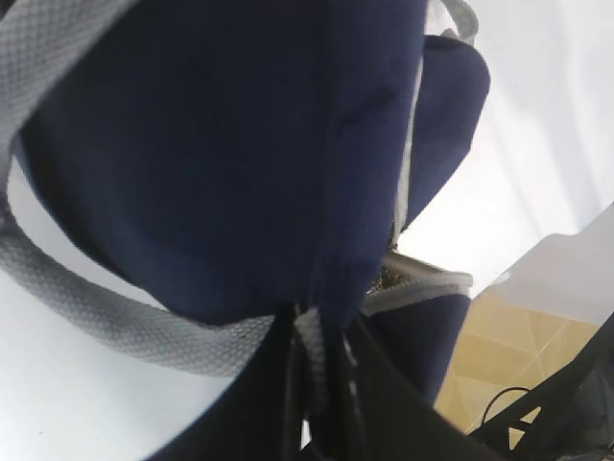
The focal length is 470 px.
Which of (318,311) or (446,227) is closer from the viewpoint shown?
(318,311)

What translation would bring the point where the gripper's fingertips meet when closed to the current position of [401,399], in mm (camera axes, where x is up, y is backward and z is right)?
(2, 44, 13)

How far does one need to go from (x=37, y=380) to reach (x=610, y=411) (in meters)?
0.58

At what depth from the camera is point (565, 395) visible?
51.3 centimetres

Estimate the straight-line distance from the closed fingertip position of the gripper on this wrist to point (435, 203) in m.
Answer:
0.29

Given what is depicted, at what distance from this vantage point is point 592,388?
0.52 m

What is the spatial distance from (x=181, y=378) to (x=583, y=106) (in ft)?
1.50

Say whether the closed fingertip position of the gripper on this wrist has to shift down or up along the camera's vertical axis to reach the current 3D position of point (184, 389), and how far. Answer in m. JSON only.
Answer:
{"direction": "down", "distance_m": 0.073}

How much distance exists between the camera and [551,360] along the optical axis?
159.5 cm

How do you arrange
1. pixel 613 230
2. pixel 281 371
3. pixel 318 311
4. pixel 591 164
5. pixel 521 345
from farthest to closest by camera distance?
pixel 521 345 > pixel 613 230 > pixel 591 164 > pixel 318 311 > pixel 281 371

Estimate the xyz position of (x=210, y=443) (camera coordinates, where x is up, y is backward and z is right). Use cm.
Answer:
(-3.1, -6.4, -1.3)

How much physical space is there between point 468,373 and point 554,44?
129.6 cm

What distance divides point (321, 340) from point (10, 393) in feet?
0.70

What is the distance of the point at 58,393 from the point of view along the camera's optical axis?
0.25m

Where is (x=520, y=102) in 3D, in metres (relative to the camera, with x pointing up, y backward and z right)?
(0.102, -0.432, 0.194)

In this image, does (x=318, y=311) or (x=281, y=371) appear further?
(x=318, y=311)

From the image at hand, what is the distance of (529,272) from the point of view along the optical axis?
1.11 m

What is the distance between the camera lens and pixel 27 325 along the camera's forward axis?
24.0 cm

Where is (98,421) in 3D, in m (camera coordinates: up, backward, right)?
(-0.113, -0.260, -0.114)

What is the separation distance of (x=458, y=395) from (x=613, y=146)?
1191 millimetres

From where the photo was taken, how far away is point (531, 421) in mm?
534

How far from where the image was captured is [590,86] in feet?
1.60

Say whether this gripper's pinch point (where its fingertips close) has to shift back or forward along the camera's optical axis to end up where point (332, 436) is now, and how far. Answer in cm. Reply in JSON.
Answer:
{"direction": "back", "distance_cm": 2.5}

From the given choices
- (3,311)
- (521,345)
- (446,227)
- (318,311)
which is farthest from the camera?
(521,345)

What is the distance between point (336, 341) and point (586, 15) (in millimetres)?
515

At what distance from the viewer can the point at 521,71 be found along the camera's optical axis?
42.9cm

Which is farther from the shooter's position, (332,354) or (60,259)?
(60,259)
